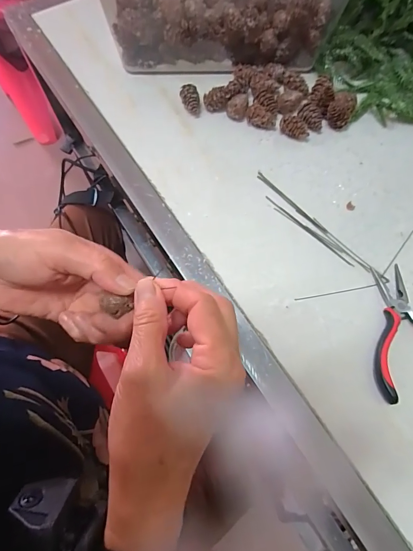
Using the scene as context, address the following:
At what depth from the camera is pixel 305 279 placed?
0.331m

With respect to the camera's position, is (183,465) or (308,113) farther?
(308,113)

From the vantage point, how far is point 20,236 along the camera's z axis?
213 mm

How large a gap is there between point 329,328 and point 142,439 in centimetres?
21.5

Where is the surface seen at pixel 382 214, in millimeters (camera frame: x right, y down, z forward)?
(194, -67, 360)

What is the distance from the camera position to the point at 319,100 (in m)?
0.383

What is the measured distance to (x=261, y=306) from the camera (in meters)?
0.319

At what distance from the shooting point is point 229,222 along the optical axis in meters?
0.352

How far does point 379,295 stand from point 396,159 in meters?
0.177

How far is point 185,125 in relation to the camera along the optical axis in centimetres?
40.5

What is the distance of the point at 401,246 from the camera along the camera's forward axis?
1.128 ft

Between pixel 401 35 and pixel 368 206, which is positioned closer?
pixel 368 206

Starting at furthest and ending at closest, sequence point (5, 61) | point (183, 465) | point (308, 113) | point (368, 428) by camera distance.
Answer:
point (5, 61)
point (308, 113)
point (368, 428)
point (183, 465)

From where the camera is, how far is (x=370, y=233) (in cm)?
35.2

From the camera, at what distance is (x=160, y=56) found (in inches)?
15.78

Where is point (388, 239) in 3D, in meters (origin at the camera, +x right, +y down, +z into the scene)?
(0.193, -0.038, 0.348)

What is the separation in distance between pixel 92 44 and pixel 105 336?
1.481ft

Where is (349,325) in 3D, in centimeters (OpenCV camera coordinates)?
(13.8, 4.8, 31.4)

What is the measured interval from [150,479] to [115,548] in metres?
0.040

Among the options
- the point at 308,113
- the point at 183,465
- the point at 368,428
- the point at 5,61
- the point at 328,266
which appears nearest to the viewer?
the point at 183,465

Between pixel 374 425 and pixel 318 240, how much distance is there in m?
0.182

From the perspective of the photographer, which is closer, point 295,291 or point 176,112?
point 295,291

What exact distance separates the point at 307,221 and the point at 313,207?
0.72 inches
